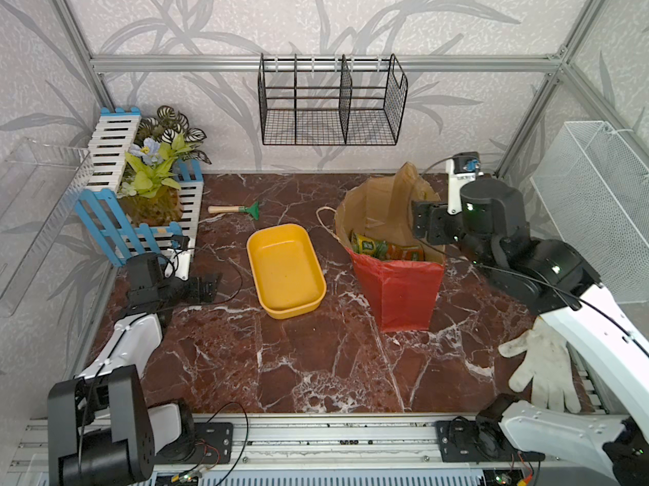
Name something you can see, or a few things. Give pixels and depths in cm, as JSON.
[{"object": "small green rake", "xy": [255, 210], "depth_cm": 116.1}, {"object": "potted artificial plant", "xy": [153, 194], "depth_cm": 92.3}, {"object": "black wire basket", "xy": [301, 100], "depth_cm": 107.6}]
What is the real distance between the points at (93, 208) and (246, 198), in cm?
44.4
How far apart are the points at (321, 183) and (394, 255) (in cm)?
35.4
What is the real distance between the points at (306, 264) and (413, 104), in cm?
54.7
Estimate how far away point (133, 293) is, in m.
0.687
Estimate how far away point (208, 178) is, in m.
1.228
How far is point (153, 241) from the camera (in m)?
0.947
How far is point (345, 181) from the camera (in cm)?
122.5
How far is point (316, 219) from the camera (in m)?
0.880
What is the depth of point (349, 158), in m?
1.240
